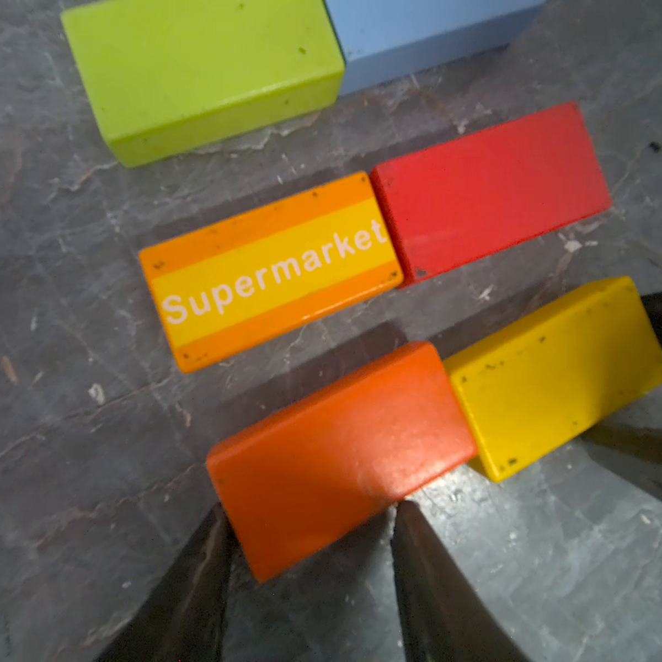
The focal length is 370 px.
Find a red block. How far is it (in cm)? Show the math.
Position in the image: (490, 188)
Endpoints: (472, 134), (509, 247)
Size in pixels = sqrt((509 - 472)^2 + (247 - 134)^2) = 119 px
Actual size: about 2.9 cm
Depth = focal length * actual size / size in pixels = 370 * 2.9 / 119 = 9.0 cm
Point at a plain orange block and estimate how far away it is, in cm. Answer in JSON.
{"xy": [341, 458], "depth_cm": 8.7}
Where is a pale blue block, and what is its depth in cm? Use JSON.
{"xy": [422, 35], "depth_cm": 9.5}
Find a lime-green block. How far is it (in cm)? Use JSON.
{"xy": [205, 75], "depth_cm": 8.8}
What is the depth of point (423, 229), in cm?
9.3
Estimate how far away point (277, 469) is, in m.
0.09
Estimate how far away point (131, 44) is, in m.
0.09
